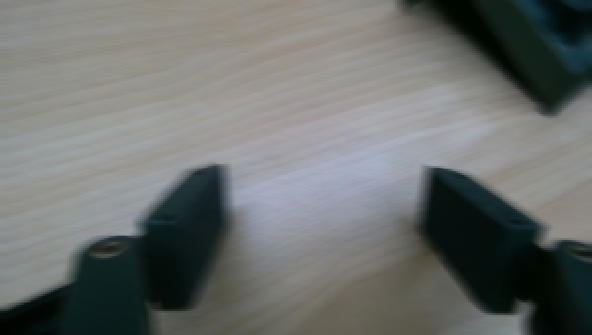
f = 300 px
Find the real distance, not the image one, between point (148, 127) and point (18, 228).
2.2 inches
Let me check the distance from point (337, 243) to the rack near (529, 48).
4.7 inches
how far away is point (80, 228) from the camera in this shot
4.2 inches
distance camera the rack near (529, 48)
5.1 inches
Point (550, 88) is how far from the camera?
5.1 inches
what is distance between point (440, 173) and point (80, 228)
4.7 inches
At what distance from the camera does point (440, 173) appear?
3.2 inches
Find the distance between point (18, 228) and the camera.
4.2 inches
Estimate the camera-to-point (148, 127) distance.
5.1 inches
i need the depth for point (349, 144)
5.0 inches
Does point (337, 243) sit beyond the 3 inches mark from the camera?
yes
